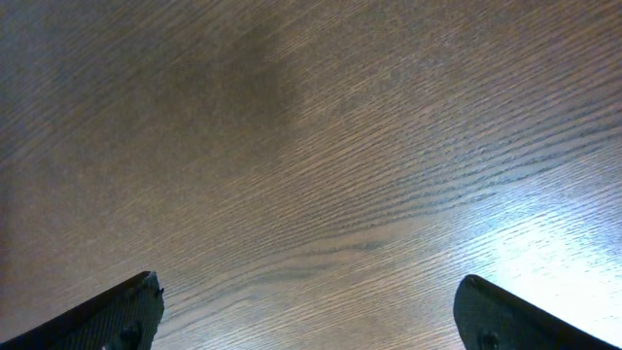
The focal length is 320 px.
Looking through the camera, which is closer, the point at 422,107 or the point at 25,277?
the point at 422,107

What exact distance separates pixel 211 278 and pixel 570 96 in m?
0.257

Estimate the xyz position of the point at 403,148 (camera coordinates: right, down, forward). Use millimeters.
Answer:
(59, -16, 195)

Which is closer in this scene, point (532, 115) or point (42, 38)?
point (532, 115)

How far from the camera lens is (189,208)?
0.228 meters

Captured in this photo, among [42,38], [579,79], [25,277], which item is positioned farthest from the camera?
[25,277]

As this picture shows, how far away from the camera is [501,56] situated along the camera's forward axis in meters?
0.177

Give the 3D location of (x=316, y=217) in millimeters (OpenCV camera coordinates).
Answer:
(5, 29, 212)

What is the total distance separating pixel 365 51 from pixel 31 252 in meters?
0.309

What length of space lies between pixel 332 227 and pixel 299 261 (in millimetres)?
34

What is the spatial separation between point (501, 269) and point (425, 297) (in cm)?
5.1

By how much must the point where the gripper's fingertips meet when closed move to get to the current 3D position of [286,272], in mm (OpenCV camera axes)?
(-15, 35, 128)

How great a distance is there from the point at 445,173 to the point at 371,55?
0.085 m

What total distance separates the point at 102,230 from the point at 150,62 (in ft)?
0.443

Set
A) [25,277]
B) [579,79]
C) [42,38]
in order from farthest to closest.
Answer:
[25,277] > [42,38] > [579,79]

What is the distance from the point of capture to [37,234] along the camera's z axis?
25.7cm

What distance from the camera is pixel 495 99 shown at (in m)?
0.181

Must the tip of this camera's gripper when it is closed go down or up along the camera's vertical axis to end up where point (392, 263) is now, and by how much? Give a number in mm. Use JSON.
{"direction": "down", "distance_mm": 25}

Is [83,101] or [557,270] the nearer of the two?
[557,270]

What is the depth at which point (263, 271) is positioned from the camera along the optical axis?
226 millimetres

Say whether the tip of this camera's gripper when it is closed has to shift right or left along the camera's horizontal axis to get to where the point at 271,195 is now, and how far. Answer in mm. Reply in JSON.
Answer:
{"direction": "left", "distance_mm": 25}

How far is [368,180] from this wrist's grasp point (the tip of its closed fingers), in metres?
0.118

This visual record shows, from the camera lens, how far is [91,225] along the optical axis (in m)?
0.246

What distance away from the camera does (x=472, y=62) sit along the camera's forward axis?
0.180m

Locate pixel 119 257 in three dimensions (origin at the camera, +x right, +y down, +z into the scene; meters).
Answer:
(-0.149, 0.065, 0.246)

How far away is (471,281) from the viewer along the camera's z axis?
3.45 inches

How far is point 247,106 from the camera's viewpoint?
0.208 meters
